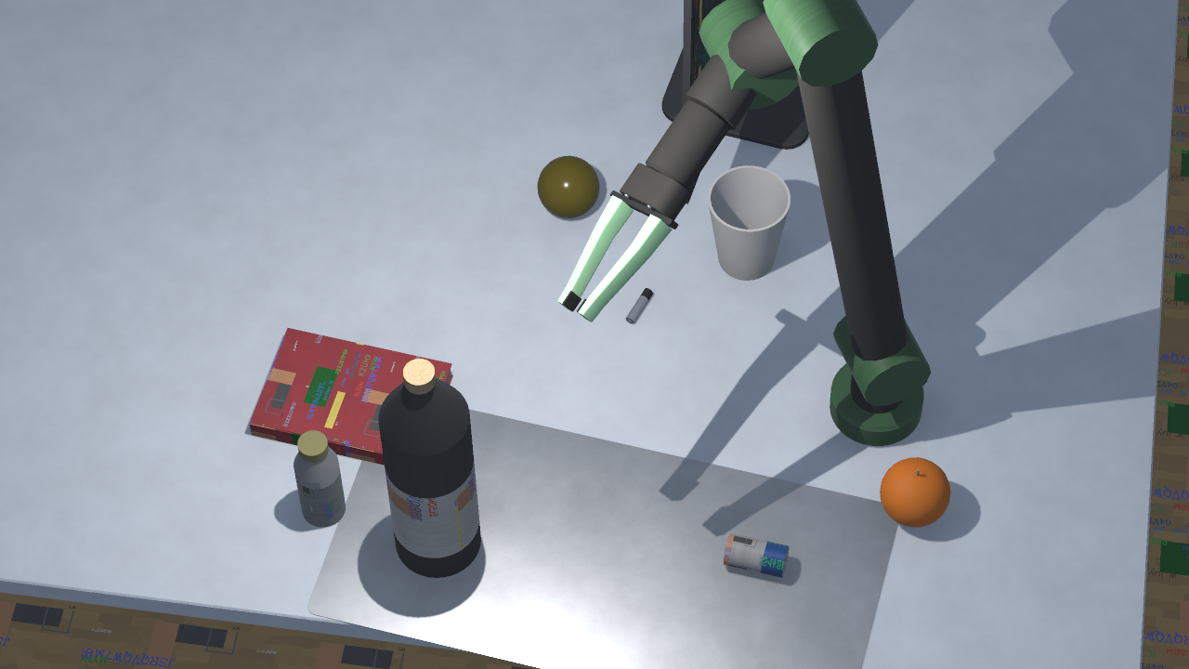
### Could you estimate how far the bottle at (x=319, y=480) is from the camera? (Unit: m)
3.03m

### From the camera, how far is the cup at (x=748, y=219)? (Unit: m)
3.28m

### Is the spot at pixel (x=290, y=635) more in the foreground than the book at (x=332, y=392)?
no

